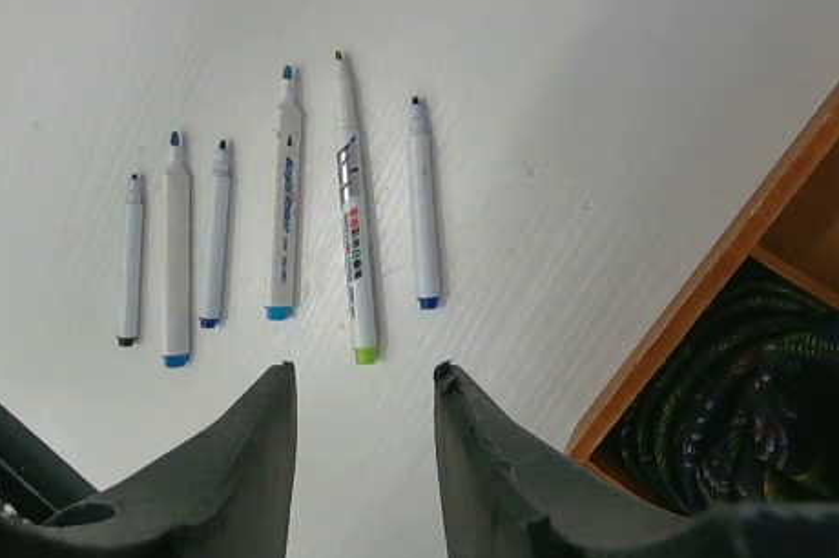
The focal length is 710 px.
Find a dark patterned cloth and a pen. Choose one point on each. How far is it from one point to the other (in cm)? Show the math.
Dark patterned cloth: pixel (781, 402), depth ~ 19.0 cm
Pen: pixel (351, 177), depth ~ 30.0 cm
Gap in the image plane ~ 14.2 cm
Depth gap = 30.0 - 19.0 = 11.0 cm
Distance = sqrt(gap in the image plane**2 + depth gap**2) = sqrt(14.2**2 + 11.0**2) = 18.0 cm
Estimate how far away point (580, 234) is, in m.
0.273
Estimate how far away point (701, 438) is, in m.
0.212
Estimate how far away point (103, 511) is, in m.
0.075
